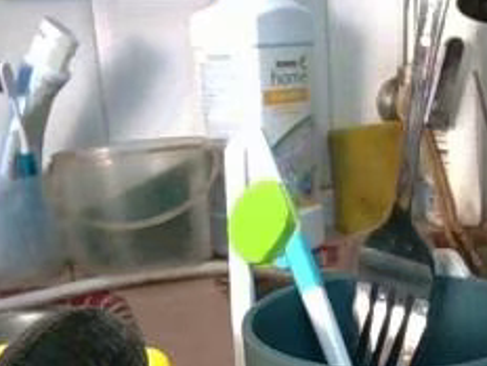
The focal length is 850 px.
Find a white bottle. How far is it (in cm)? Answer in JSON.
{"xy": [252, 41], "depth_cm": 59.9}
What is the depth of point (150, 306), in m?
0.56
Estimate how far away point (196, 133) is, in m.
0.70
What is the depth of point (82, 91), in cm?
66.2
